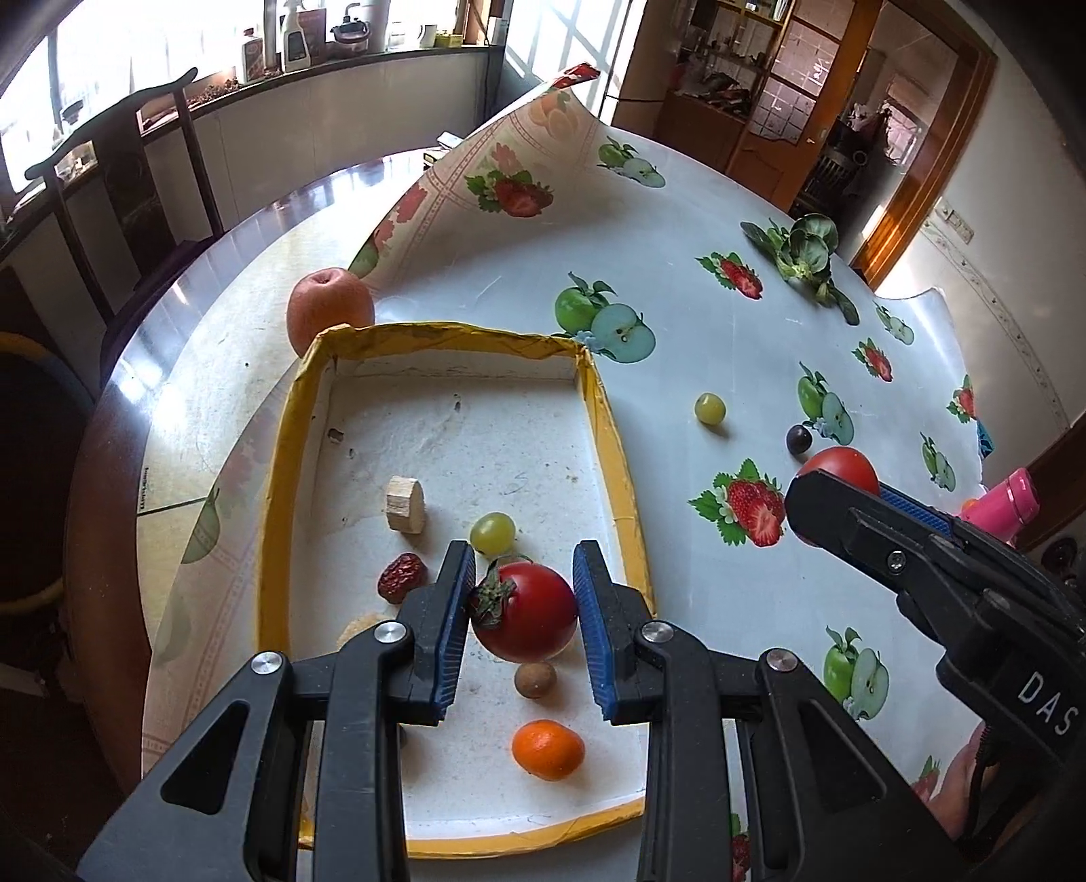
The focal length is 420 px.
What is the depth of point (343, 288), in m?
0.26
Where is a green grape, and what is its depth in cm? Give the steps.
Location: (492, 537)
Endpoints: (485, 556), (500, 512)
Size in pixels = sqrt((500 - 485)^2 + (556 - 512)^2) = 46 px
Physical size: about 2.5 cm
Distance from the camera = focal length * physical size / size in pixels = 420 * 2.5 / 46 = 22.8 cm
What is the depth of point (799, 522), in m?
0.10
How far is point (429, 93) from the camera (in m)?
1.08
